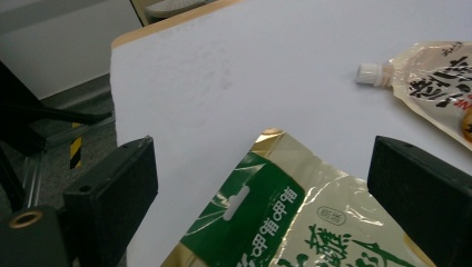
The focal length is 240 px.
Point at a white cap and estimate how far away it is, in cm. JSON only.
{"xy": [369, 73], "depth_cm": 21.2}
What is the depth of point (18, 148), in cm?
108.7
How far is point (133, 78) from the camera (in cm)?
29.7
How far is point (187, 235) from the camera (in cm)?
13.3
